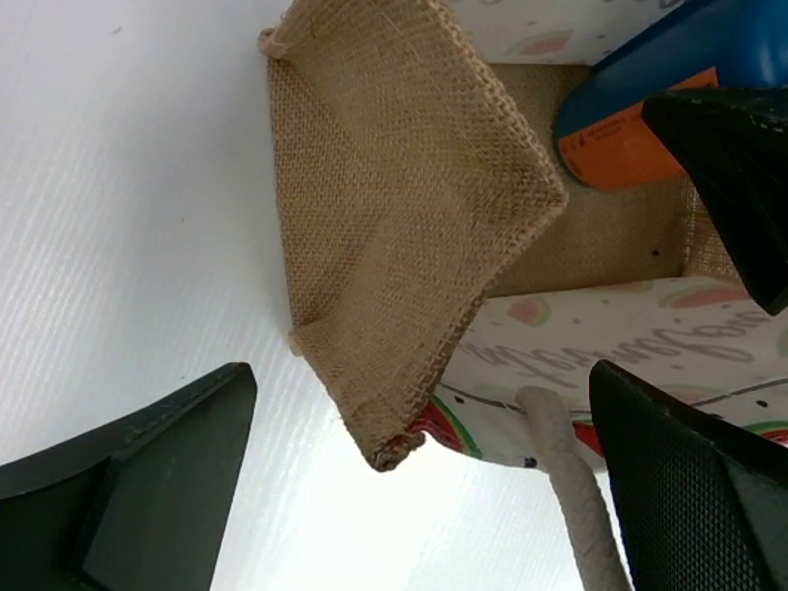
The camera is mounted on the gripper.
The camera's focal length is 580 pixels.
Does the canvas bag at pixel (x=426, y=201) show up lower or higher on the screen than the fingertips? Higher
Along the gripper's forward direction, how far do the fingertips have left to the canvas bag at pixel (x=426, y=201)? About 42 mm
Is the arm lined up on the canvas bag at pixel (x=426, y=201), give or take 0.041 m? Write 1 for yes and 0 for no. 1
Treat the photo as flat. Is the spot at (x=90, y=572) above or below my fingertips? Below
